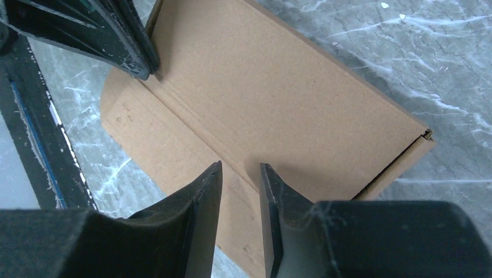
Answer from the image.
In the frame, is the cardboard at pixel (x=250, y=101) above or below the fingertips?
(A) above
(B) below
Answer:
A
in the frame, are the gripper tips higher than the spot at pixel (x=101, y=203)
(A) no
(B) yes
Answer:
B
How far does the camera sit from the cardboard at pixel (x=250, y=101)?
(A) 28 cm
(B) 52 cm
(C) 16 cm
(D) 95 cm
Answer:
C
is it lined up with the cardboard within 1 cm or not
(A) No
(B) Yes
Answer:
A
